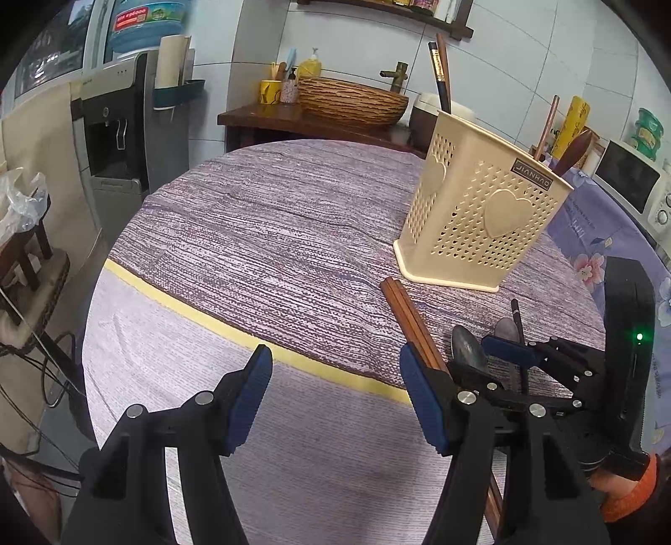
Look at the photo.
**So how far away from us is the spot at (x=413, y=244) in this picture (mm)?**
Approximately 233 millimetres.

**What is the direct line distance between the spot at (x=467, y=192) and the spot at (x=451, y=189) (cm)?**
Approximately 1.4 centimetres.

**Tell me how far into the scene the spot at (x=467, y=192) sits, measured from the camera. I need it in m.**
Approximately 0.172 metres.

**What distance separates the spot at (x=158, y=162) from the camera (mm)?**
Approximately 629 millimetres.

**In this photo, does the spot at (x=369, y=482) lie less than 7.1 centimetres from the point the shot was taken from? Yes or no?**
No.

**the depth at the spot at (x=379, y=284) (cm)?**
Approximately 23.1 centimetres.

